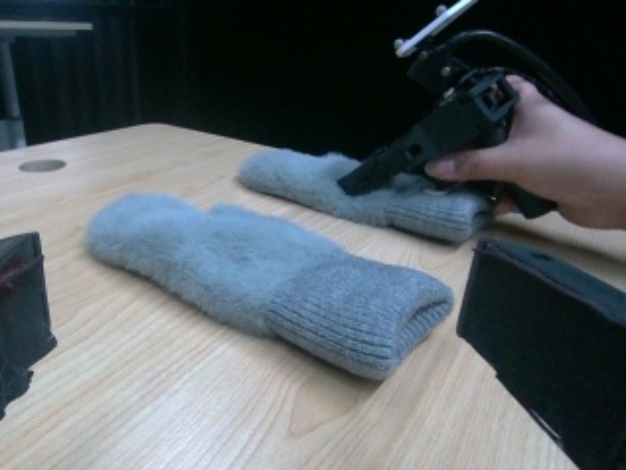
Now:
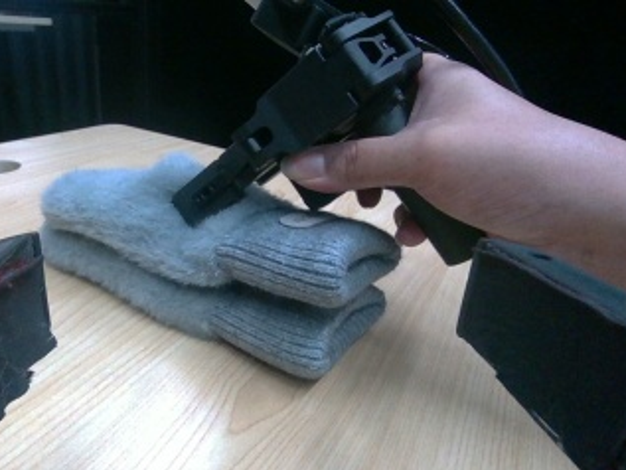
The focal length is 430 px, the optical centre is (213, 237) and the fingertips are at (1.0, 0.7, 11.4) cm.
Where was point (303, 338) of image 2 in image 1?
[369, 335]
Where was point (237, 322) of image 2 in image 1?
[296, 318]
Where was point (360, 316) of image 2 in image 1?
[426, 315]
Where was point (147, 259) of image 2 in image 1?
[199, 253]
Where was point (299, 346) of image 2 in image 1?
[365, 344]
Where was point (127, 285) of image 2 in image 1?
[178, 279]
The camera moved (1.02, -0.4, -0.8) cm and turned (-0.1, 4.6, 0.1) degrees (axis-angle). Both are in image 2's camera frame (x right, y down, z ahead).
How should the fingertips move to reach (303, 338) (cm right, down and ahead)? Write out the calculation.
Match in image 1: (369, 335)
Lens distortion: small
With the camera's turn undone = (369, 335) rotated by (0.1, -4.6, -0.1) degrees = (331, 332)
Shift in x = 331 - 303 = 28 px
Pixels from centre = 331 - 213 = 118 px
Depth = (focal length · move right - pixels from centre · move ahead) / shift = (430 · 1.02 - 118 · (-0.8)) / 28 = (438.6 - (-94.4)) / 28 = 533 / 28 = 19.0 cm
Right of the camera = (x - centre x) · depth / focal length = (303 - 213) · 19.0 / 430 = 4.0 cm
Down from the camera = (y - centre y) · depth / focal length = (338 - 237) · 19.0 / 430 = 4.5 cm
From the fingertips = (right, down, depth) - fingertips = (4.0, 4.5, 19.0) - (1.0, 0.7, 11.4) = (3.0, 3.8, 7.6) cm
Between the fingers? no
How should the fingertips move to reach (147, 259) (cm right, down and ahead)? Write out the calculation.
Match in image 1: (199, 253)
Lens distortion: small
With the camera's turn undone = (199, 253) rotated by (0.1, -4.6, -0.1) degrees = (164, 252)
Shift in x = 164 - 147 = 17 px
Pixels from centre = 164 - 213 = -49 px
Depth = (focal length · move right - pixels from centre · move ahead) / shift = (430 · 1.02 - (-49) · (-0.8)) / 17 = (438.6 - 39.2) / 17 = 399.4 / 17 = 23.5 cm
Right of the camera = (x - centre x) · depth / focal length = (147 - 213) · 23.5 / 430 = -3.6 cm
Down from the camera = (y - centre y) · depth / focal length = (259 - 237) · 23.5 / 430 = 1.2 cm
From the fingertips = (right, down, depth) - fingertips = (-3.6, 1.2, 23.5) - (1.0, 0.7, 11.4) = (-4.6, 0.5, 12.1) cm
Between the fingers? no
